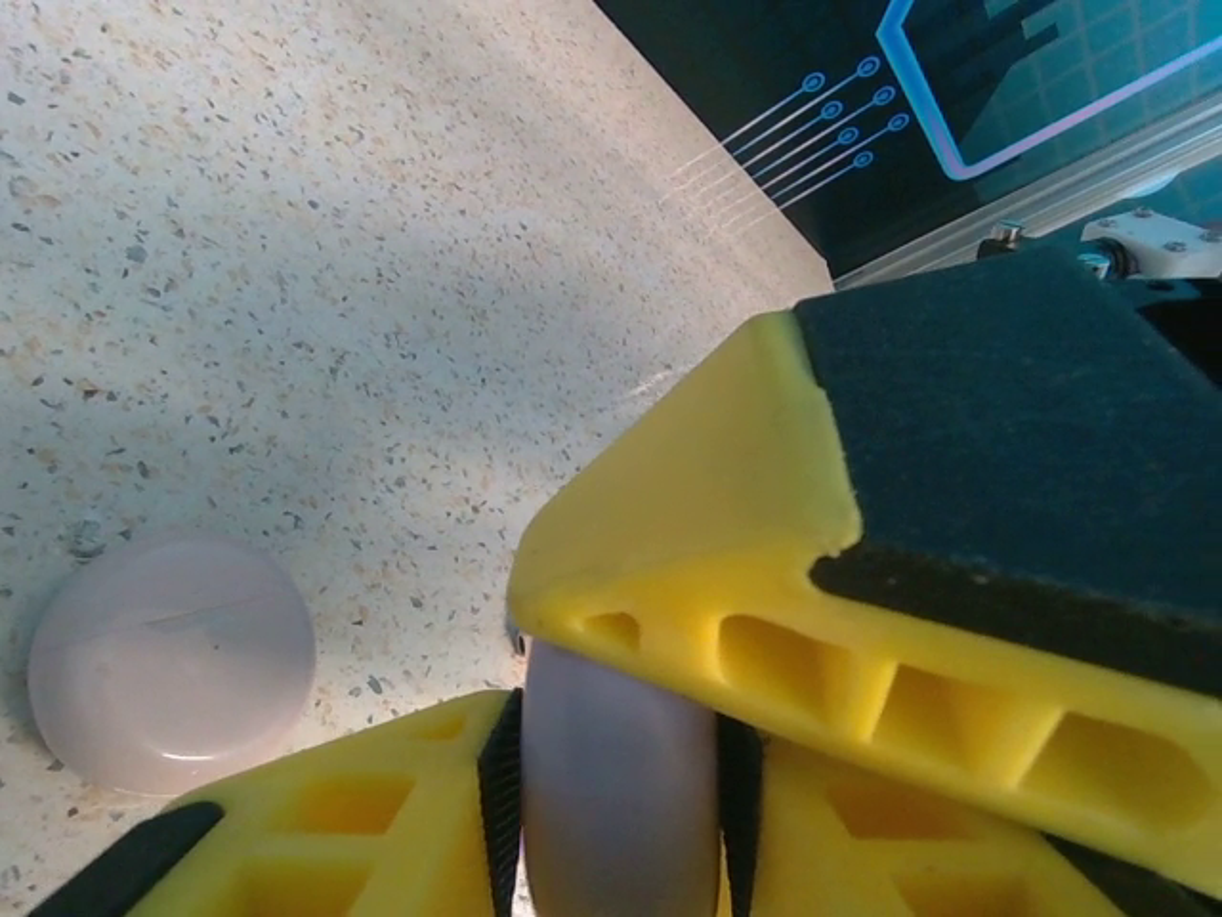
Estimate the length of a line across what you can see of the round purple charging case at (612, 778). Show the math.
Real size ~ 1.9 cm
Opposite edges: (524, 778), (716, 778)
Size in the image = 716 - 524 = 192 px
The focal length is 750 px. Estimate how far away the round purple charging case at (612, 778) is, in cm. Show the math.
Depth = focal length * real size / size in the image = 750 * 1.9 / 192 = 7.4 cm
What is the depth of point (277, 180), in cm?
21.7
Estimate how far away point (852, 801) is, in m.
0.064
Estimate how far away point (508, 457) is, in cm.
25.8
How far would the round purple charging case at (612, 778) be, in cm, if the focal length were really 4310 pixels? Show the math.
Depth = focal length * real size / size in the image = 4310 * 1.9 / 192 = 42.7 cm
